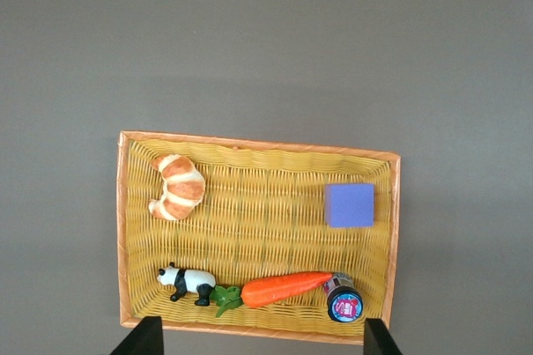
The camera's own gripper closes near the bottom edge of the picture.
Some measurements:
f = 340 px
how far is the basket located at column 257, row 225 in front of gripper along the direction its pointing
381 millimeters
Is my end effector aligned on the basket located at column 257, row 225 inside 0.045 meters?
yes
